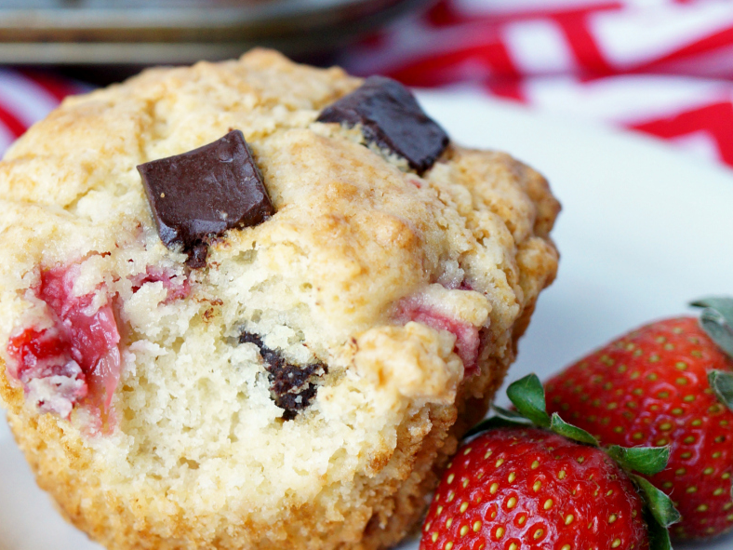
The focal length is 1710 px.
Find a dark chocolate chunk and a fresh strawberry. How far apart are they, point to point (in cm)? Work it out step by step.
Dark chocolate chunk: at (206, 194), depth ≈ 22.3 cm
Fresh strawberry: at (535, 535), depth ≈ 21.0 cm
Difference in the image plane ≈ 6.0 cm
Depth difference = 22.3 − 21.0 = 1.3 cm
Total distance = √(difference in the image plane² + depth difference²) = √(6.0² + 1.3²) = 6.1 cm
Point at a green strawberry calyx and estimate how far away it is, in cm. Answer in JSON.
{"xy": [621, 457], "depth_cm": 21.7}
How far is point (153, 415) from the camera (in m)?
0.226
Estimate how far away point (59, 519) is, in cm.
24.3
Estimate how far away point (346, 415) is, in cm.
22.0
